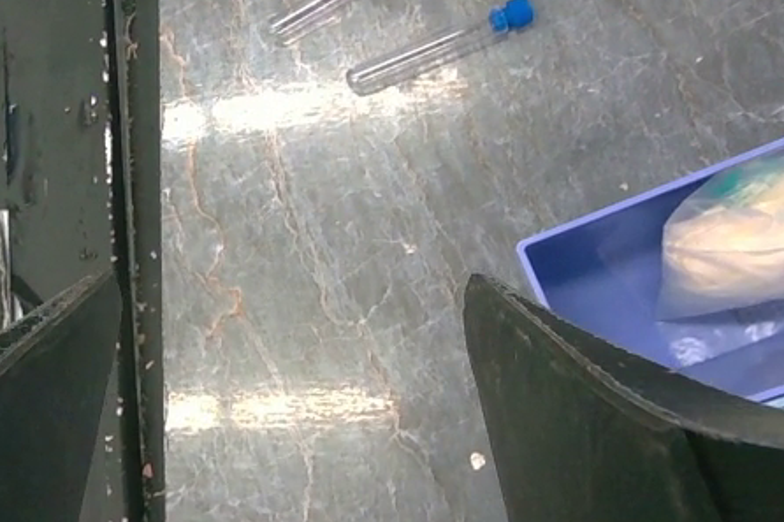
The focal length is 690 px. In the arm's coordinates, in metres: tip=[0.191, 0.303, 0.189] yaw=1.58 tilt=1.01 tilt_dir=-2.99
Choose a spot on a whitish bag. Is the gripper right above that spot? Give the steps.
Whitish bag: pixel (767, 224)
Spot straight below the gripper: (379, 292)
Offset right in the image ≈ 0.129 m
Offset up in the image ≈ 0.020 m
Image right, in the arm's axes = (cos(yaw), sin(yaw)) = (cos(1.58), sin(1.58)) = (-0.009, 1.000)
Image up, in the arm's axes = (-sin(yaw), cos(yaw)) = (-1.000, -0.009)
Move = offset right · image right + offset up · image up = 0.129 · (-0.009, 1.000) + 0.020 · (-1.000, -0.009) = (-0.021, 0.129) m
Target = tip + move = (0.191, 0.303) + (-0.021, 0.129) = (0.170, 0.432) m
Length of the move = √((-0.021)² + 0.129²) = 0.131 m
Lined up (within 0.02 m)? 0.131 ≥ 0.02, so no
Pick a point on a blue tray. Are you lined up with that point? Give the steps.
Blue tray: pixel (584, 269)
Spot straight below the gripper: (379, 292)
Offset right in the image ≈ 0.089 m
Offset up in the image ≈ 0.008 m
Image right, in the arm's axes = (cos(yaw), sin(yaw)) = (cos(1.58), sin(1.58)) = (-0.009, 1.000)
Image up, in the arm's axes = (-sin(yaw), cos(yaw)) = (-1.000, -0.009)
Move = offset right · image right + offset up · image up = 0.089 · (-0.009, 1.000) + 0.008 · (-1.000, -0.009) = (-0.009, 0.089) m
Target = tip + move = (0.191, 0.303) + (-0.009, 0.089) = (0.182, 0.392) m
Length of the move = √((-0.009)² + 0.089²) = 0.089 m
Lined up (within 0.02 m)? 0.089 ≥ 0.02, so no
